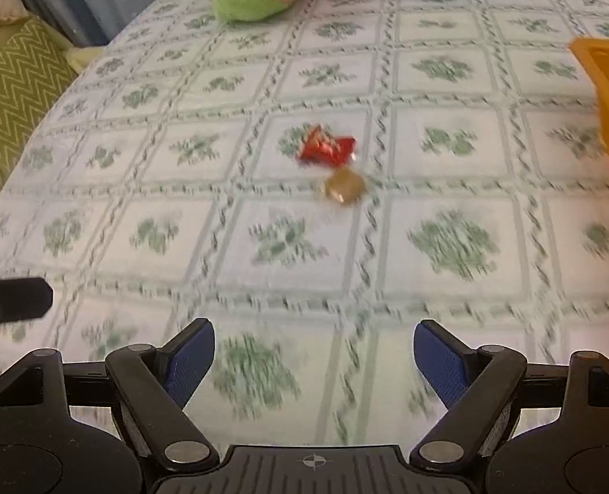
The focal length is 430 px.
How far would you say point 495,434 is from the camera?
6.7cm

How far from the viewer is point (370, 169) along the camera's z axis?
0.951ft

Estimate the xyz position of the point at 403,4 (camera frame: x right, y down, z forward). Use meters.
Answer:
(0.111, -0.272, 0.425)

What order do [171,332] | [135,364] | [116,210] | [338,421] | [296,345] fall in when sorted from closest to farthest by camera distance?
1. [135,364]
2. [338,421]
3. [296,345]
4. [171,332]
5. [116,210]

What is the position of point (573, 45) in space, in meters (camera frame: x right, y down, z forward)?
(0.180, -0.133, 0.227)

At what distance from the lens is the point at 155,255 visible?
28.8cm

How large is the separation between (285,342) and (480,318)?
104 mm

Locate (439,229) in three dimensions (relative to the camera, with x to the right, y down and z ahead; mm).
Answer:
(79, -10, 248)

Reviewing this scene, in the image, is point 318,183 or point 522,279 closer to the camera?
point 522,279

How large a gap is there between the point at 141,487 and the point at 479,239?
22.7 cm

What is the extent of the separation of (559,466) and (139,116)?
1.418 feet

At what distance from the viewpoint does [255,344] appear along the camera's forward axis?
0.768 ft

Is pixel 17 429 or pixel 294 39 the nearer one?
pixel 17 429

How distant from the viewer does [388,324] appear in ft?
0.731

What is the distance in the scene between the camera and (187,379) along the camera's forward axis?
106 mm

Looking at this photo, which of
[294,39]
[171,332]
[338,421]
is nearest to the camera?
[338,421]

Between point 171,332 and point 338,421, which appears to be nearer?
point 338,421

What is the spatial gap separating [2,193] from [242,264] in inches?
12.43

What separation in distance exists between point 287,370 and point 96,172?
26.9 centimetres

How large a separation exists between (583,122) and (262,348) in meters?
0.277

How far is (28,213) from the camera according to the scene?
0.356 m

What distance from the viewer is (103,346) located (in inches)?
9.99

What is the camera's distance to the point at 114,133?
39.3 centimetres
